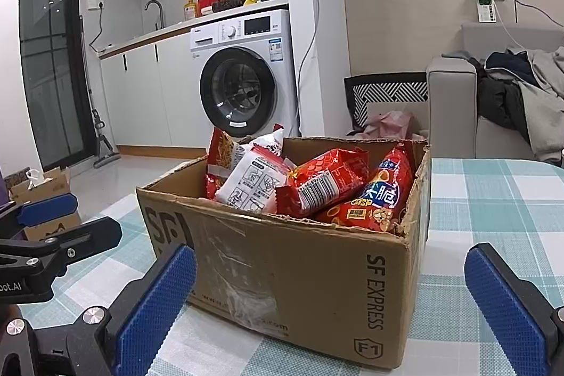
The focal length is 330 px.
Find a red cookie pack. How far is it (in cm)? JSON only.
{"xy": [331, 177], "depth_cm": 23.4}
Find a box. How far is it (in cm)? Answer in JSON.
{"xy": [334, 290], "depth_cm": 17.3}
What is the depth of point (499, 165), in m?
0.496
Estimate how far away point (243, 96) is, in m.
1.939
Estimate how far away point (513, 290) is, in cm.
7.0
